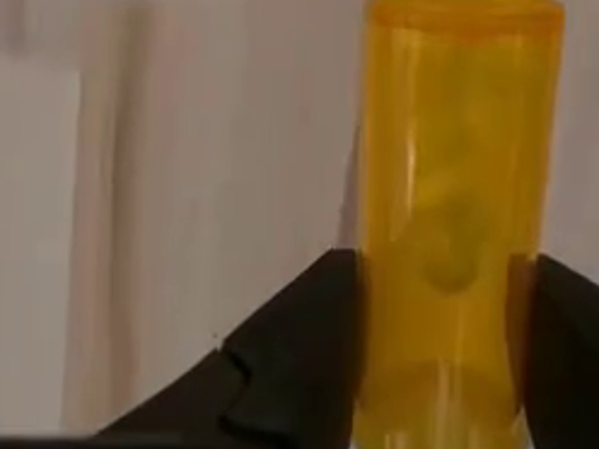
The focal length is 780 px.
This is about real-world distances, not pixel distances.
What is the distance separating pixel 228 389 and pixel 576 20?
0.198 m

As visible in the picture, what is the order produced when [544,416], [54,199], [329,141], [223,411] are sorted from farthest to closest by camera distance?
[54,199], [329,141], [544,416], [223,411]

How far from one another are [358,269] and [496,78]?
0.030m

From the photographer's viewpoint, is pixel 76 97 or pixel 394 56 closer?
pixel 394 56

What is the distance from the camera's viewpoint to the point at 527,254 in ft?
0.298

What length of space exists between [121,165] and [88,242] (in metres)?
0.032

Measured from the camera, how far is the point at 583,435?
0.080 meters

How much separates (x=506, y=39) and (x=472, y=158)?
0.043ft

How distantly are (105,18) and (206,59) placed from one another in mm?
36

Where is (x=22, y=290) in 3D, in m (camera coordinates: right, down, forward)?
(-0.098, 0.023, 0.294)

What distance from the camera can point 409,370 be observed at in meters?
0.094

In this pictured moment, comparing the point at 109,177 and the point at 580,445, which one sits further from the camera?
the point at 109,177

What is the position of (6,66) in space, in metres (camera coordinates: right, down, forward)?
(-0.097, -0.053, 0.268)

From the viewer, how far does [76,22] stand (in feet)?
0.849

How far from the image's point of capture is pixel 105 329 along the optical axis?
293 millimetres

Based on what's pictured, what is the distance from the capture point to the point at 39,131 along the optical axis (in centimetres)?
27.3

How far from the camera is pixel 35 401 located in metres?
0.308

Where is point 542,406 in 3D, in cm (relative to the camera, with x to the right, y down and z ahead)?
(2.9, 2.1, 9.2)

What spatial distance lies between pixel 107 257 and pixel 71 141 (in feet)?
0.139

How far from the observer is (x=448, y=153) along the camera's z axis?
8.4 centimetres

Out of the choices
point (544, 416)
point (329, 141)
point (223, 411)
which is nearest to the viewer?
point (223, 411)

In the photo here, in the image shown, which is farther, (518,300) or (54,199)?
(54,199)

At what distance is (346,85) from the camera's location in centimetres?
24.8
